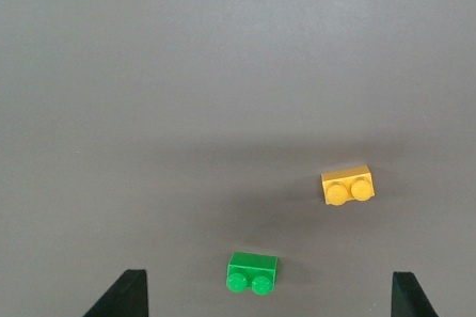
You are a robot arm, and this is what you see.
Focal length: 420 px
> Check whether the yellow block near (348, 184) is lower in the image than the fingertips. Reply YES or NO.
NO
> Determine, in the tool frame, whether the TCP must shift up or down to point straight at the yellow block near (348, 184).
down
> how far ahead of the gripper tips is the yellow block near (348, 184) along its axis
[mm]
344
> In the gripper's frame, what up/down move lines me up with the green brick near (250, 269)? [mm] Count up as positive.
-160
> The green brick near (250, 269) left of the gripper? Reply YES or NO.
YES
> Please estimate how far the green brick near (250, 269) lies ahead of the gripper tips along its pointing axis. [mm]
362
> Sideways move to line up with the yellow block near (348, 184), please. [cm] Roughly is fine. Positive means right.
7
